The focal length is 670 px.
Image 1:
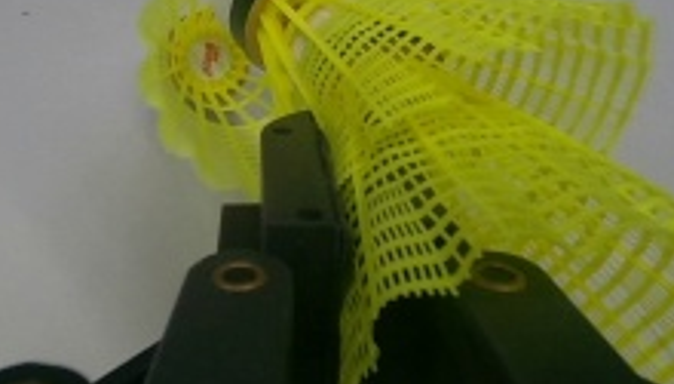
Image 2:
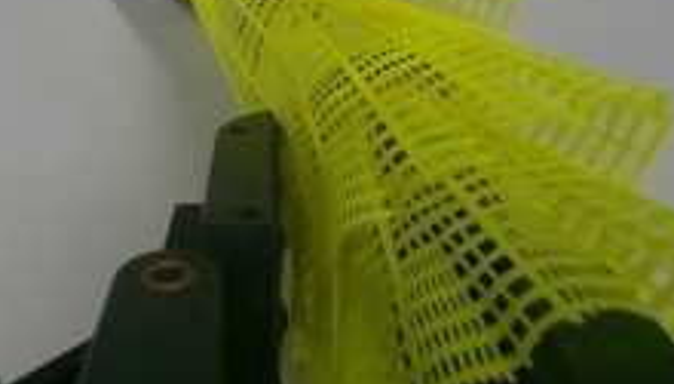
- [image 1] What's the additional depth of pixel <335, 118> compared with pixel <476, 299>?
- About 3.6 centimeters.
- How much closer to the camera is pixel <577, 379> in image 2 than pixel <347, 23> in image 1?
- 7.4 centimeters.
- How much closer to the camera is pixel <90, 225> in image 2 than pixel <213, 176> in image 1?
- 5.8 centimeters.
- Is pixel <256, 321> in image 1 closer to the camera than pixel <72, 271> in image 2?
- Yep.
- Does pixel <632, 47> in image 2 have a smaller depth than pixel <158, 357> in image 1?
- Nope.
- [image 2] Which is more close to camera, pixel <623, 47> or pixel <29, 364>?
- Pixel <29, 364>.
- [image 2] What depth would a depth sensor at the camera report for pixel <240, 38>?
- About 10.8 centimeters.
